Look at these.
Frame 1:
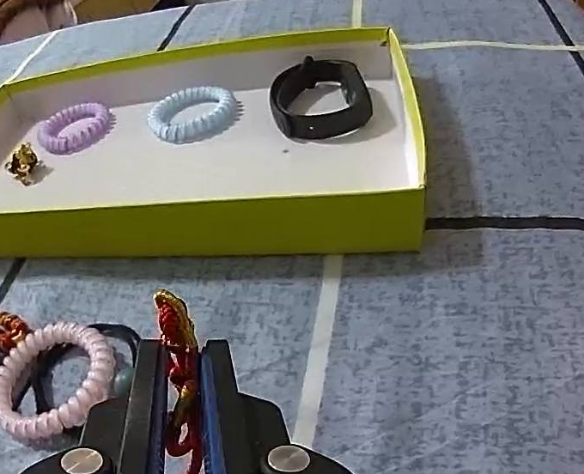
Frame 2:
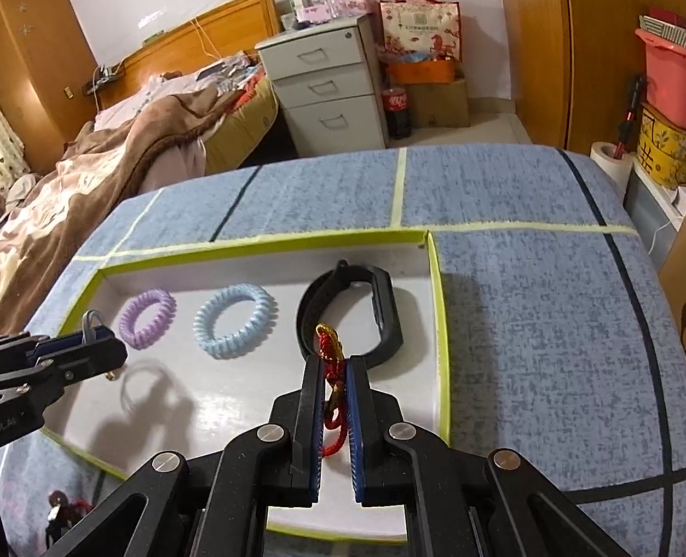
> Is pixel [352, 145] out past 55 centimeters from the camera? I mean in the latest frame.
Yes
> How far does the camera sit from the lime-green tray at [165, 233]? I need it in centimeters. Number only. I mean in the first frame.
21.6
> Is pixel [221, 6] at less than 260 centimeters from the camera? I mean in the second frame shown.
Yes
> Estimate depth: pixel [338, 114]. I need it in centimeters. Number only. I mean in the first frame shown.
26.4
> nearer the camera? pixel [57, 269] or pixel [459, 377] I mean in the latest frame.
pixel [459, 377]
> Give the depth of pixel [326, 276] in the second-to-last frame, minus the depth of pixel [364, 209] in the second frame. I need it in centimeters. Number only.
-3.9
